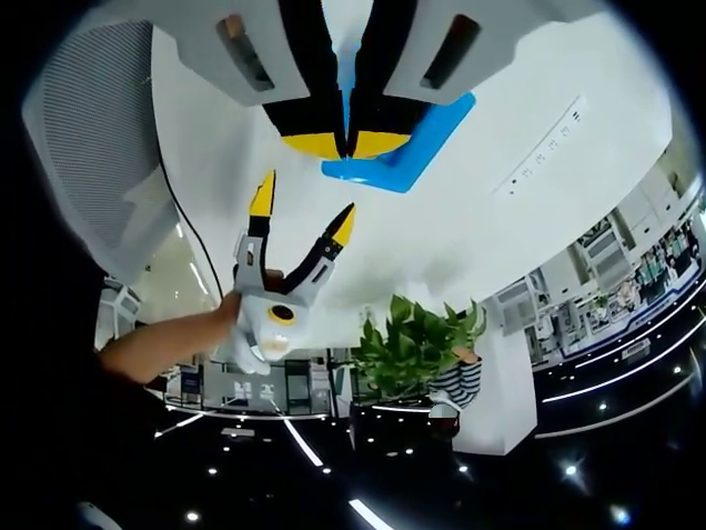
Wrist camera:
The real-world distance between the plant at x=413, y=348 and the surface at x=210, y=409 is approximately 664.1 cm.
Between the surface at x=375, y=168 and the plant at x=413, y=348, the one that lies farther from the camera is the plant at x=413, y=348.
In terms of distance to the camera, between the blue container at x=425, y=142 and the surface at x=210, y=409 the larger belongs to the surface at x=210, y=409.
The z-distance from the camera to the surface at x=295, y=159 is 29.7 cm.
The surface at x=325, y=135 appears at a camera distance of 8.5 cm.
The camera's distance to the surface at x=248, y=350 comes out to 19.9 cm.
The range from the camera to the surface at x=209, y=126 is 22.0 cm.
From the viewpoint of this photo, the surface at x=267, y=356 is 21.4 cm away.
